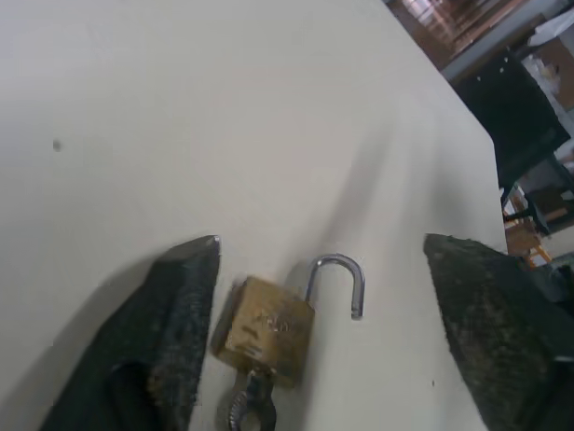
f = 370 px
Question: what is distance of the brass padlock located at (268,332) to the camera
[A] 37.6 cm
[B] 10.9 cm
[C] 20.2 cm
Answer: [B] 10.9 cm

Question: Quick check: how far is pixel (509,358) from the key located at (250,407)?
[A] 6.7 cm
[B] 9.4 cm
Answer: [A] 6.7 cm

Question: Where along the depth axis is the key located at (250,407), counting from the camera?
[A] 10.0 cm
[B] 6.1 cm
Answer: [A] 10.0 cm

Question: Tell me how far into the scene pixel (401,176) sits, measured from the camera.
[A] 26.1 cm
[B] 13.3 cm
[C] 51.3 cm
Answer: [A] 26.1 cm

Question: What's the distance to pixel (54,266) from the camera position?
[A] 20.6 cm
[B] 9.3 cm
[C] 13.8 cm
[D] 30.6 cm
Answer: [B] 9.3 cm

